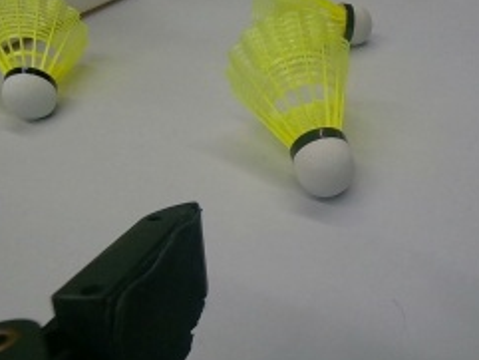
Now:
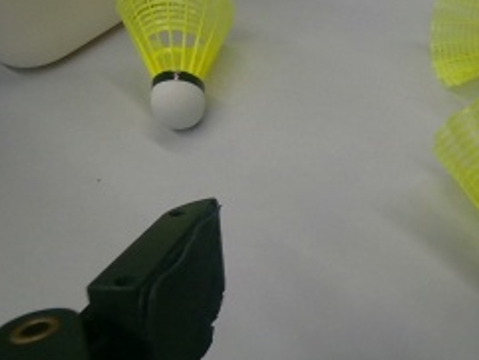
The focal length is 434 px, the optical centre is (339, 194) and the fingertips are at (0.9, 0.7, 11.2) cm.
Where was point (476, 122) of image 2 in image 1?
[244, 52]
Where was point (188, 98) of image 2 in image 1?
[38, 88]
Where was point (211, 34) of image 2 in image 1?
[62, 44]
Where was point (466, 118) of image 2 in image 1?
[238, 52]
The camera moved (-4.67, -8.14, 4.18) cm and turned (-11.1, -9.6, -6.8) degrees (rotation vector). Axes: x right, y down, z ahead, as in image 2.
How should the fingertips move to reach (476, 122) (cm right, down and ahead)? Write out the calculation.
Match in image 1: (244, 52)
Lens distortion: small
With the camera's turn undone = (244, 52) rotated by (11.1, 9.6, 6.8) degrees = (337, -52)
Shift in y = -52 − 122 = -174 px
Pixels from centre = -52 − 194 = -246 px
Depth = (focal length × move down − pixels from centre × move ahead) ÷ shift = (434 × (-8.14) − (-246) × 4.18) ÷ (-174) = (-3532.76 − (-1028.28)) ÷ (-174) = -2504.48 ÷ (-174) = 14.4 cm
Right of the camera = (x − centre x) × depth ÷ focal length = (476 − 339) × 14.4 ÷ 434 = 4.5 cm
Down from the camera = (y − centre y) × depth ÷ focal length = (122 − 194) × 14.4 ÷ 434 = -2.4 cm
Offset = (right, down, depth) − fingertips = (4.5, -2.4, 14.4) − (0.9, 0.7, 11.2) = (3.6, -3.1, 3.2) cm
Between the fingers? no
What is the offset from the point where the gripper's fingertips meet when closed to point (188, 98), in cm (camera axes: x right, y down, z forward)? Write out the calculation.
Match in image 1: (38, 88)
Lens distortion: small
With the camera's turn undone = (38, 88) rotated by (11.1, 9.6, 6.8) degrees = (137, -23)
Shift in y = -23 − 98 = -121 px
Pixels from centre = -23 − 194 = -217 px
Depth = (focal length × move down − pixels from centre × move ahead) ÷ shift = (434 × (-8.14) − (-217) × 4.18) ÷ (-121) = (-3532.76 − (-907.06)) ÷ (-121) = -2625.7 ÷ (-121) = 21.7 cm
Right of the camera = (x − centre x) × depth ÷ focal length = (188 − 339) × 21.7 ÷ 434 = -7.5 cm
Down from the camera = (y − centre y) × depth ÷ focal length = (98 − 194) × 21.7 ÷ 434 = -4.8 cm
Offset = (right, down, depth) − fingertips = (-7.5, -4.8, 21.7) − (0.9, 0.7, 11.2) = (-8.4, -5.5, 10.5) cm
Between the fingers? no
